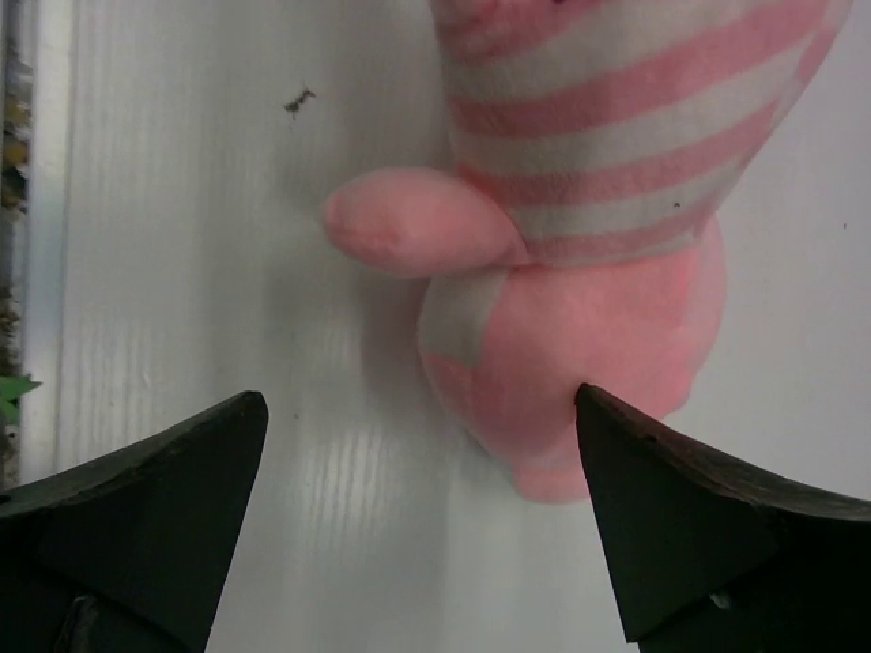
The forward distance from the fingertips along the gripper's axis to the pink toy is 19mm.
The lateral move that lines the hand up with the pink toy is 39mm to the right.
